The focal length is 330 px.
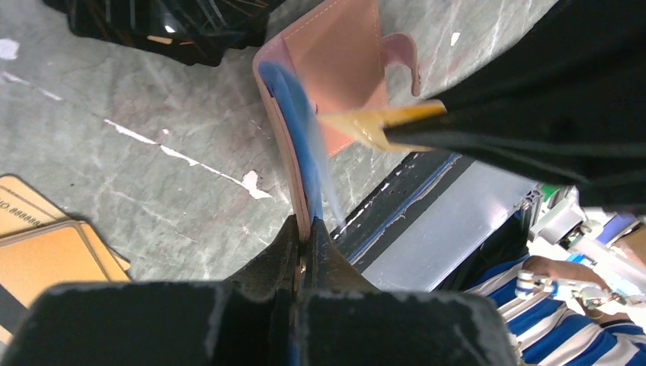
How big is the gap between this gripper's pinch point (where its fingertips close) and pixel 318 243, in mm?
43

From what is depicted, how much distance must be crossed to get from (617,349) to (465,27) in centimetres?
108.1

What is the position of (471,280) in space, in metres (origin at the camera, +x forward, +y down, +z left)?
(1.003, 0.294, -0.457)

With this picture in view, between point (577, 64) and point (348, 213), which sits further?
point (348, 213)

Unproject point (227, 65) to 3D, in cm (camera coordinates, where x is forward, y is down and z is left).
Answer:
(15.5, -5.6, 4.5)

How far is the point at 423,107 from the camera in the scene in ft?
0.435

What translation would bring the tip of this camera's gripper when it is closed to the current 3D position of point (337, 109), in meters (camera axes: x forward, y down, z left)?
(0.052, -0.064, -0.016)

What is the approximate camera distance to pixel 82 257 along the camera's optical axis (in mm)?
169

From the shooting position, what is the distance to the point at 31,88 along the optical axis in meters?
0.119

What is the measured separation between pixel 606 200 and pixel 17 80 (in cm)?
21.3

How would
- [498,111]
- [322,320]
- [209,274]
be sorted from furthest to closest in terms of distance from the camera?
[209,274] → [498,111] → [322,320]

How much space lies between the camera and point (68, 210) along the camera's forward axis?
156mm

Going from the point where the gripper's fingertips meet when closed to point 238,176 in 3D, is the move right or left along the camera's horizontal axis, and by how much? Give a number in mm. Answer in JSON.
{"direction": "left", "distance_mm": 46}

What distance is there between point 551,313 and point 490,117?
1.115 m

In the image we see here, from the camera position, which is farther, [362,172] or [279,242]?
[362,172]

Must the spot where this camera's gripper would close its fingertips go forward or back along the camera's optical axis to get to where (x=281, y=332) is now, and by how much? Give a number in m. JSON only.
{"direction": "back", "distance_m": 0.095}

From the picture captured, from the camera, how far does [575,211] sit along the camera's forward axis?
89.0 cm

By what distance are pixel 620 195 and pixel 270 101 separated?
0.127m

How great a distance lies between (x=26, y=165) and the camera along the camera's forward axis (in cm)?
13.4

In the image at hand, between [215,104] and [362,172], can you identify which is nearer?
[215,104]

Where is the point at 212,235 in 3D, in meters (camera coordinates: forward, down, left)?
(0.226, 0.035, 0.075)

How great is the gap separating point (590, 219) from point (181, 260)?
1045 mm

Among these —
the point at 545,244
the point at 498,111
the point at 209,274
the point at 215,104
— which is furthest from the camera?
the point at 545,244

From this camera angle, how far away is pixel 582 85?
0.272ft

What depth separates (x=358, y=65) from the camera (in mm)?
190

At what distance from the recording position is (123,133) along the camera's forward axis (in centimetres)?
14.8

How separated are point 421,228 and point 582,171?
34.1 centimetres
